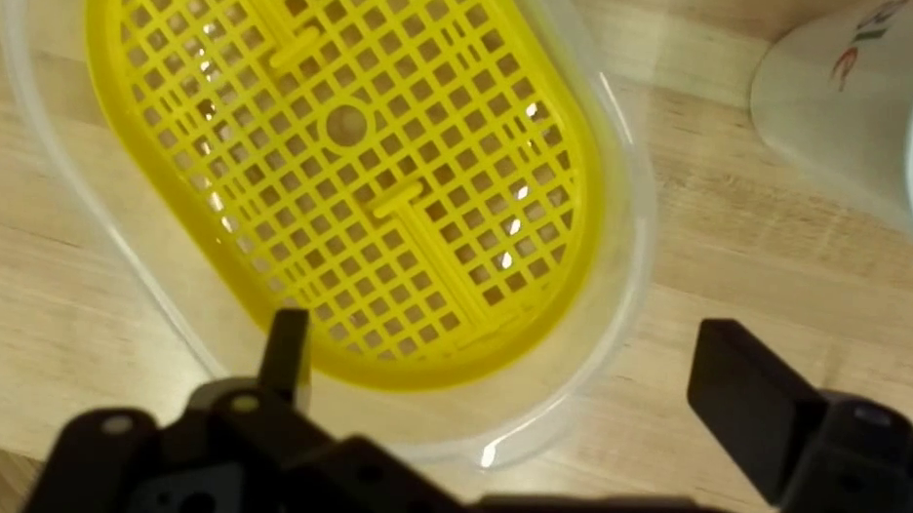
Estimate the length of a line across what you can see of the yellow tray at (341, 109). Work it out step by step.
Physical size ≈ 16.4 cm
Edge pixels: (183, 221), (517, 5)
Apparent size = sqrt((517 - 183)^2 + (221 - 5)^2) = 398 px
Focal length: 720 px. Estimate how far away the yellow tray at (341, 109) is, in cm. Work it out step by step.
Depth = focal length * physical size / apparent size = 720 * 16.4 / 398 = 29.7 cm
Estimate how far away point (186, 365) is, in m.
0.350
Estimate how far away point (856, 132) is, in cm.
18.7
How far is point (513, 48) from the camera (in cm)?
27.0
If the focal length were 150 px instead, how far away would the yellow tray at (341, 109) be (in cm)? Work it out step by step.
Depth = focal length * physical size / apparent size = 150 * 16.4 / 398 = 6.2 cm
